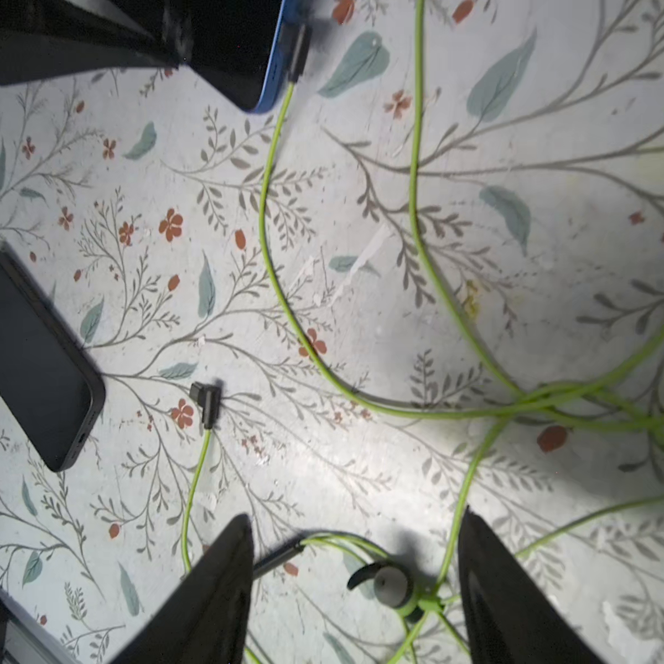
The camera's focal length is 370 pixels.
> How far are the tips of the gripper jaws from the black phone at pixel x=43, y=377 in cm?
24.6cm
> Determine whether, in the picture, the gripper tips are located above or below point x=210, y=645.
above
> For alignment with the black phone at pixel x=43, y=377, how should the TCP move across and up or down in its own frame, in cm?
left by 20.2cm, down by 4.4cm
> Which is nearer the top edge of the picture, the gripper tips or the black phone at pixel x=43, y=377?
the black phone at pixel x=43, y=377
